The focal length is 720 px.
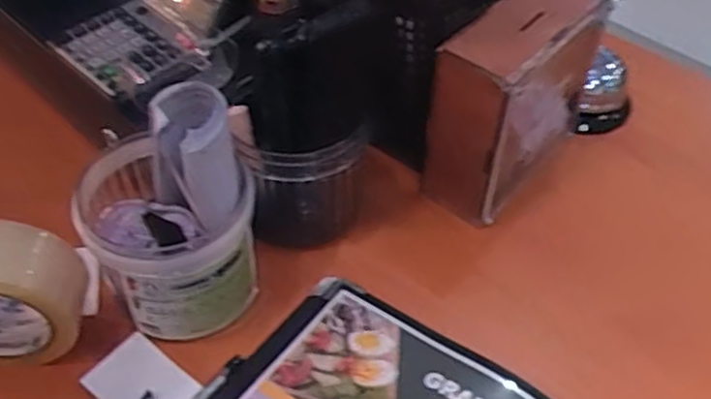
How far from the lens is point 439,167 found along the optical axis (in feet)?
1.85

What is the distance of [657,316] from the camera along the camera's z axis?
0.57m

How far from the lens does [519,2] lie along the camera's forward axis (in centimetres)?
55.6

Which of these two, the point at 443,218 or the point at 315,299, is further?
the point at 443,218

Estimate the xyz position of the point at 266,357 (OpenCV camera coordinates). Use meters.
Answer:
(-0.063, 0.113, 0.517)

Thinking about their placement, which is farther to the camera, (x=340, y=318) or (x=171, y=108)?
(x=340, y=318)

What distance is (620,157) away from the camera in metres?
0.67

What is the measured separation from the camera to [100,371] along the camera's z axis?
1.652ft

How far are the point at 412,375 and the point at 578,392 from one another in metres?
0.13

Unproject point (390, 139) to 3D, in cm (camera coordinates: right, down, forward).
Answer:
(3.1, -5.3, 64.1)

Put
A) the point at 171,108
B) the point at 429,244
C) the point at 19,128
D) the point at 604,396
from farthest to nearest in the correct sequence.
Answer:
the point at 19,128 → the point at 429,244 → the point at 604,396 → the point at 171,108

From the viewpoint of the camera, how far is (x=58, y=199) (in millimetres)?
737

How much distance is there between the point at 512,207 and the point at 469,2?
0.19m

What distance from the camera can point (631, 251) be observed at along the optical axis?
23.64 inches

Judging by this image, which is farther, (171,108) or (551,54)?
(551,54)

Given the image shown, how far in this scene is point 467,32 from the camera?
53.5 cm

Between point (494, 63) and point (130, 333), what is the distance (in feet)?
1.07

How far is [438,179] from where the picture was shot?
576 millimetres

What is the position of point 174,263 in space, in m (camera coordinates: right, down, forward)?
(-0.113, 0.040, 0.452)

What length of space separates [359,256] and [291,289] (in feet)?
0.20

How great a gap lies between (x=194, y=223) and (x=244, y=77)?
129 mm

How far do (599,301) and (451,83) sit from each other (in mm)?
212

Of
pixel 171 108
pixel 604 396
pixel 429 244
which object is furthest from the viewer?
pixel 429 244
